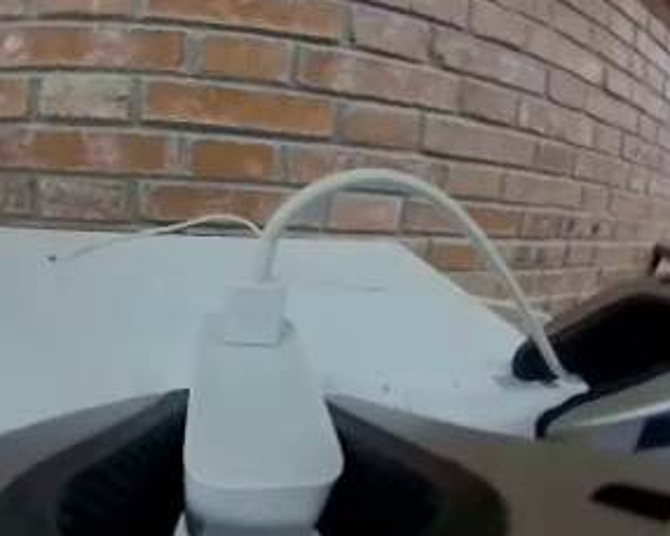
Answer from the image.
<question>How much is the distance from the charger at (261, 417) to the surface at (324, 483)? Use cm. Leave out the unit.</question>
<answer>2.1</answer>
<question>Depth reading at the brick wall at (197, 92)? Use cm. Leave out the unit.</question>
<answer>34.6</answer>
<question>Where along the depth axis is the charger at (261, 417), counting from the camera? Use cm. Leave out the unit.</question>
<answer>8.2</answer>
<question>depth from camera for the surface at (509, 78)
Use cm. Leave out the unit.</question>
<answer>49.7</answer>
<question>What's the camera's distance to the surface at (97, 394)? Use cm. Leave out the unit.</question>
<answer>16.7</answer>
